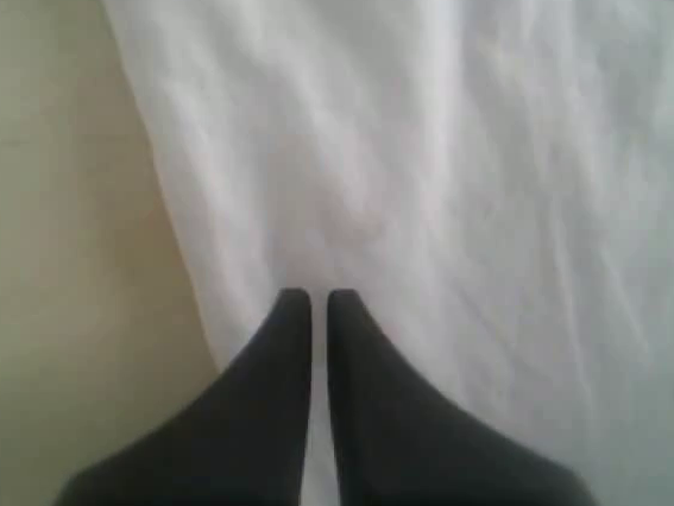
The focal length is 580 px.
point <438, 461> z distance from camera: 7.0 cm
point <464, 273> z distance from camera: 15.3 cm
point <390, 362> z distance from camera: 9.7 cm
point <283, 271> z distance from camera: 14.1 cm
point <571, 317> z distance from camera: 16.3 cm
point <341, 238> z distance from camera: 14.2 cm
